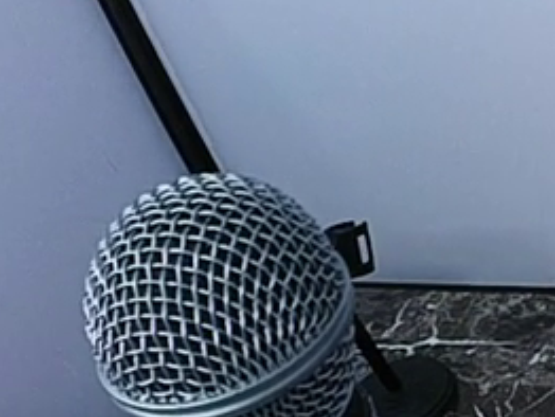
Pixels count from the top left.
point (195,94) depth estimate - 0.996 metres
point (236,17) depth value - 0.860 metres
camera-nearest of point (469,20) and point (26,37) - point (469,20)
